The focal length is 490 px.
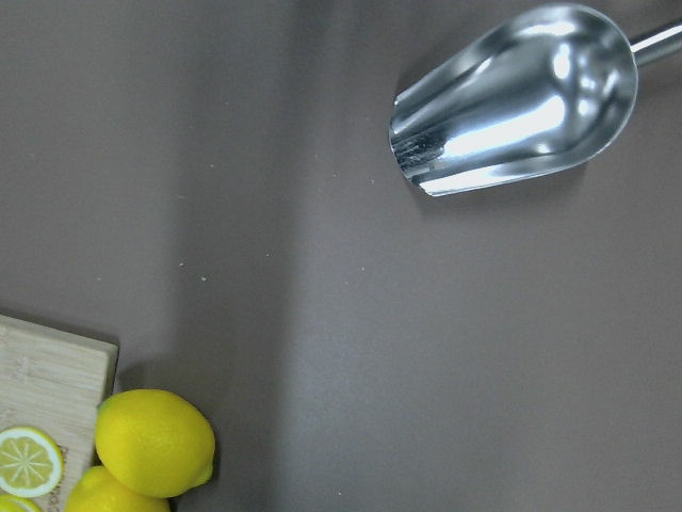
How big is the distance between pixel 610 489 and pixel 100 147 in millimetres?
459

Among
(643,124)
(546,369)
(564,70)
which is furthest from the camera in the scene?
(546,369)

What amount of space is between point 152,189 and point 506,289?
26.8 centimetres

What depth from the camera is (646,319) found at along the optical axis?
35.5 cm

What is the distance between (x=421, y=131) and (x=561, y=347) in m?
0.187

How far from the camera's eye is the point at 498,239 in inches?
13.86

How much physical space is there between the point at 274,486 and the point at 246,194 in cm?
23.0

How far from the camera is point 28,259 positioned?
0.374 metres

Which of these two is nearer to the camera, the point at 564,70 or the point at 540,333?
the point at 564,70

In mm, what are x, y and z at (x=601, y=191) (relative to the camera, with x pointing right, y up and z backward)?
(181, 44, -343)

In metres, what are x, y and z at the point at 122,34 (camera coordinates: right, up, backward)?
(-0.154, 0.154, -0.344)

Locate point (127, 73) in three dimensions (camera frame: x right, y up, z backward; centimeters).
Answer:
(-15.2, 12.8, -34.8)

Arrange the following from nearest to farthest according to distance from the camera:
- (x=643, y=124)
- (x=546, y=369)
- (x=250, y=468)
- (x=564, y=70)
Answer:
1. (x=564, y=70)
2. (x=643, y=124)
3. (x=546, y=369)
4. (x=250, y=468)

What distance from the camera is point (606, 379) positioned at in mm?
363

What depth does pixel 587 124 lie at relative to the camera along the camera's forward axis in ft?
1.005

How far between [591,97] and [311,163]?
0.185m

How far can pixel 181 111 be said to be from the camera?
350 millimetres

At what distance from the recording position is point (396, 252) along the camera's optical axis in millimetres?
357

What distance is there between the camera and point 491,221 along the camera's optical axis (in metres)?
0.350

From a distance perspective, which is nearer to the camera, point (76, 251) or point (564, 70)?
point (564, 70)

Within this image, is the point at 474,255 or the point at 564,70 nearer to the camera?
the point at 564,70

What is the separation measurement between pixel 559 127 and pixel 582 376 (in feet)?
0.597

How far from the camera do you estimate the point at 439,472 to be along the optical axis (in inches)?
15.01
